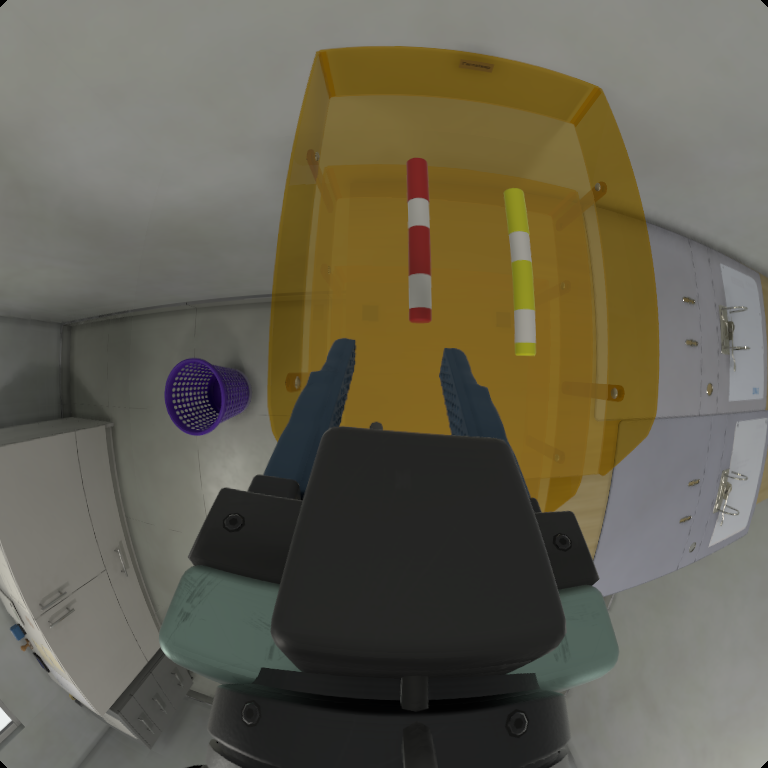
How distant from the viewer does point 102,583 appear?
36.28 inches

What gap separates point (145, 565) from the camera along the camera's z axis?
1.259 metres

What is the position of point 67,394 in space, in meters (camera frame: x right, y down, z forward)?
(-1.792, 0.059, 1.211)

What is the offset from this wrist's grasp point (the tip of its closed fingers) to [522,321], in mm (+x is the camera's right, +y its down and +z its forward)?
(93, -32, 49)

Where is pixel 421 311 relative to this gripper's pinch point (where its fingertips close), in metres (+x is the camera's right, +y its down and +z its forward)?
(0.018, -0.036, 0.049)

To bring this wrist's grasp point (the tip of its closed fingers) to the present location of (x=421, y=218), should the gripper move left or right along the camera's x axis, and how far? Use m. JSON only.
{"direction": "right", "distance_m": 0.020}

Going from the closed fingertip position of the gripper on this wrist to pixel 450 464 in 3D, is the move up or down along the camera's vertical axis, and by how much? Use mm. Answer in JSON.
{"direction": "down", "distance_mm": 25}

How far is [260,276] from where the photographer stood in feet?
2.897

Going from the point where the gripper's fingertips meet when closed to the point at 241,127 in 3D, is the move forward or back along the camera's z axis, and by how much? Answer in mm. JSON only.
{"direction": "forward", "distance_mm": 97}

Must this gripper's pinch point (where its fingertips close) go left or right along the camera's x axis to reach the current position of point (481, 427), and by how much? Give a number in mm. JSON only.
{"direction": "right", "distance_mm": 25}

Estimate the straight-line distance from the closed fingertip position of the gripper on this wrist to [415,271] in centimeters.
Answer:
8.3

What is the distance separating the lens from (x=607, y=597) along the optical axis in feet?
3.795

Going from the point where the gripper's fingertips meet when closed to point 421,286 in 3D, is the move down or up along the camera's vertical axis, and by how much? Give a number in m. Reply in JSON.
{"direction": "up", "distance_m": 0.054}

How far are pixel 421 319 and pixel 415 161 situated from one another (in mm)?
130

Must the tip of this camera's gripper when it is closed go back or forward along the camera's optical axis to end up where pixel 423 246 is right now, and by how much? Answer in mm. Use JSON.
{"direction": "forward", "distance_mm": 47}

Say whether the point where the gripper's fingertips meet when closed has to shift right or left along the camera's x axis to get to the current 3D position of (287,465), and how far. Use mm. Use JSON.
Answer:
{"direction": "left", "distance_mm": 34}

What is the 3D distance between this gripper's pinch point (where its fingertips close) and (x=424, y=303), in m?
0.068

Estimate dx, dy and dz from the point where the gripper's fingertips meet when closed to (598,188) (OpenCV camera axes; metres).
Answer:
(0.188, -0.164, 0.044)
